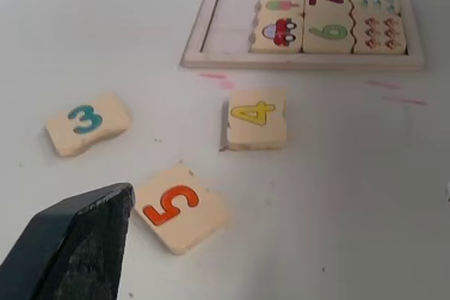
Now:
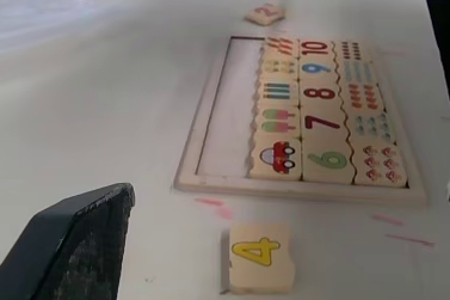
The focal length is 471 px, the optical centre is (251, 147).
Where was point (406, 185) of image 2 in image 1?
[405, 52]
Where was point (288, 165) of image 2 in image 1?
[288, 39]
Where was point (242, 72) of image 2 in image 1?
out of view
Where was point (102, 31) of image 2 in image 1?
out of view
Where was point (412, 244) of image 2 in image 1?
[405, 104]
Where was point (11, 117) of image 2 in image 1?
[30, 12]
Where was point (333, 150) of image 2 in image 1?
[335, 23]
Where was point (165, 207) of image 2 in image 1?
[171, 81]
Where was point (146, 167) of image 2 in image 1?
[154, 48]
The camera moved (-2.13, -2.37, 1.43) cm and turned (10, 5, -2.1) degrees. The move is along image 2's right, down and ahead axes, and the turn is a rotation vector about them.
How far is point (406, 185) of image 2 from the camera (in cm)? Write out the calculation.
In image 1: (405, 52)
Lens distortion: small
With the camera's turn undone = (405, 52) rotated by (-10, -5, 2.1) degrees = (360, 141)
Shift in x = 360 - 406 = -46 px
Pixels from centre = 360 - 251 = 109 px
Depth = (focal length * move right - pixels from centre * move ahead) / shift = (471 * (-2.13) - 109 * 1.43) / (-46) = (-1003.23 - 155.87) / (-46) = -1159.1 / (-46) = 25.2 cm
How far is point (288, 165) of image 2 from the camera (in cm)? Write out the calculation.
In image 1: (288, 39)
Lens distortion: small
With the camera's turn undone = (288, 39) rotated by (-10, -5, 2.1) degrees = (249, 124)
Shift in y = 124 - 165 = -41 px
Pixels from centre = 124 - 147 = -23 px
Depth = (focal length * move down - pixels from centre * move ahead) / shift = (471 * (-2.37) - (-23) * 1.43) / (-41) = (-1116.27 - (-32.89)) / (-41) = -1083.38 / (-41) = 26.4 cm
